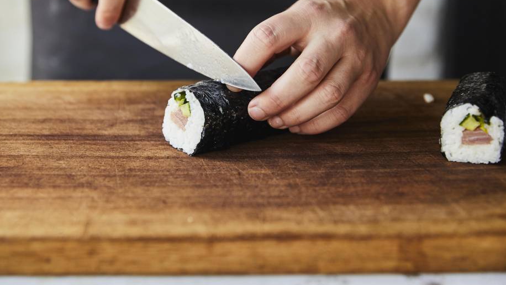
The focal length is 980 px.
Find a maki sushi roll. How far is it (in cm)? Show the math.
Position in the image: (214, 115)
Edges: (163, 129), (285, 69)
Apparent size = sqrt((285 - 163)^2 + (129 - 69)^2) = 136 px
True size: about 10.0 cm
Depth = focal length * true size / apparent size = 980 * 10.0 / 136 = 72.1 cm
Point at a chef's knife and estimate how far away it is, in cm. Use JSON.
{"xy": [172, 34], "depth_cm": 76.4}
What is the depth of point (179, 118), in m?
0.73
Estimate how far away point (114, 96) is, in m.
0.83
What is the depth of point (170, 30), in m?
0.76
